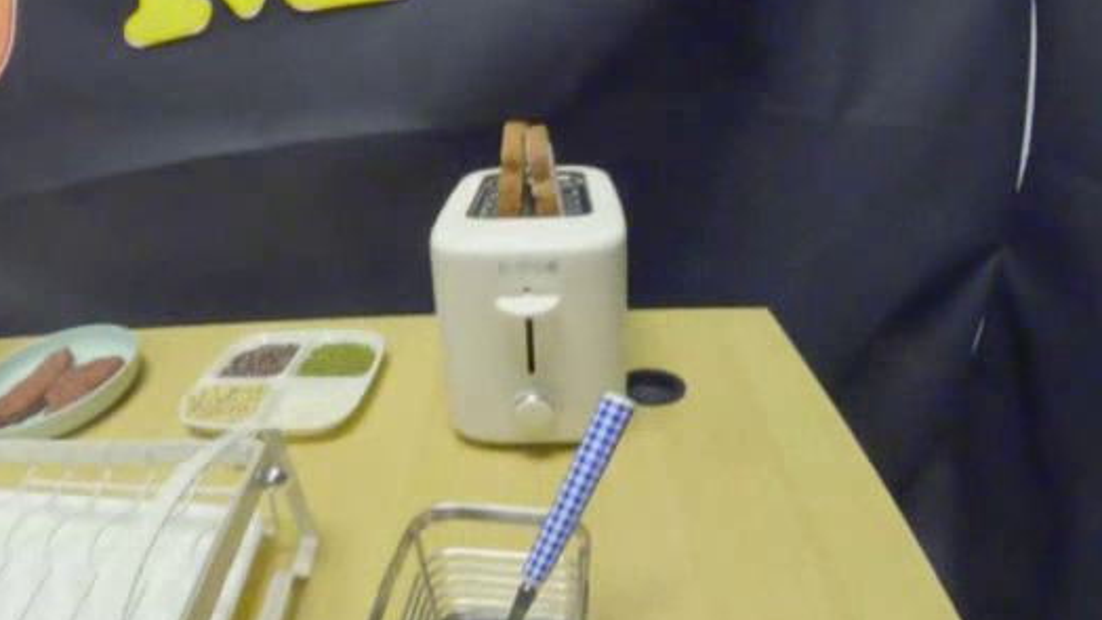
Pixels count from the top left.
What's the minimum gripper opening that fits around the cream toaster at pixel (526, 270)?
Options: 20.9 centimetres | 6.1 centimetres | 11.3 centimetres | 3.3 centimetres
11.3 centimetres
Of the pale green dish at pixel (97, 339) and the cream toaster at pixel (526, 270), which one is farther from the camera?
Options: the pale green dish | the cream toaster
the pale green dish
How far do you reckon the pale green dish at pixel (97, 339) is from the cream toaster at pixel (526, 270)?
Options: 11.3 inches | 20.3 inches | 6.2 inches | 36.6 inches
20.3 inches
